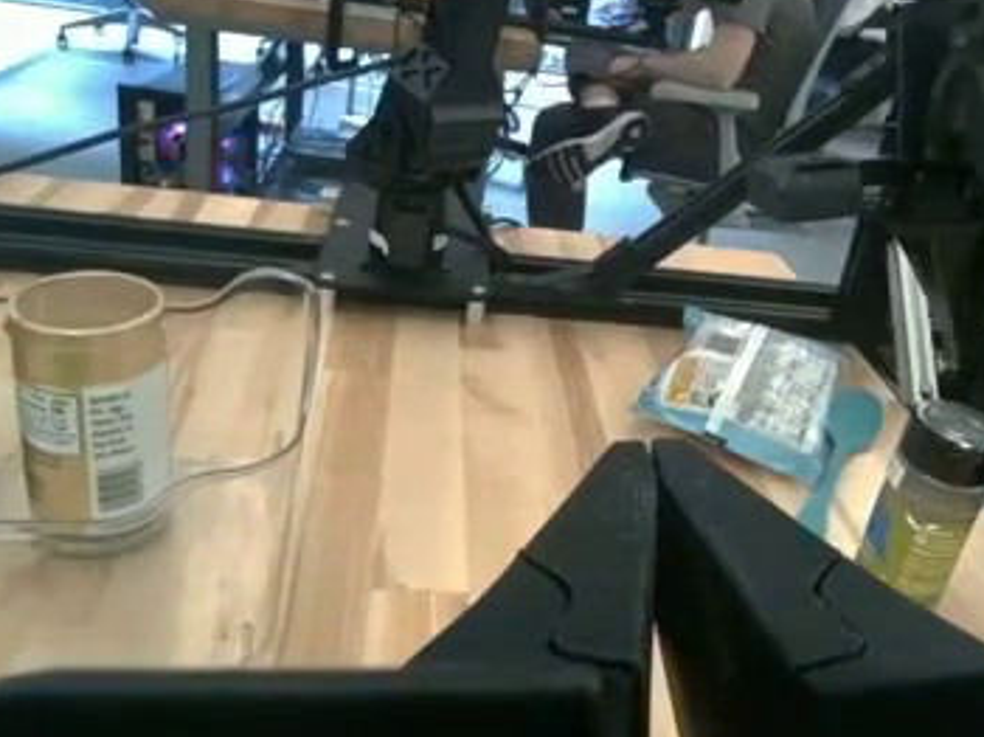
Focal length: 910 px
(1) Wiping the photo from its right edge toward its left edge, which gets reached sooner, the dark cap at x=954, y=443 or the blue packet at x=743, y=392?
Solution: the dark cap
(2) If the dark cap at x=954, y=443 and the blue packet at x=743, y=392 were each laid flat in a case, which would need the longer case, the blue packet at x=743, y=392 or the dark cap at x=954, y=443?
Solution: the blue packet
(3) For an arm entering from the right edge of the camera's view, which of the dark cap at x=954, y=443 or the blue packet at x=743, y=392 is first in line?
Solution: the dark cap
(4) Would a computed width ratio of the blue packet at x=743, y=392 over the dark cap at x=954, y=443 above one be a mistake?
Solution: no
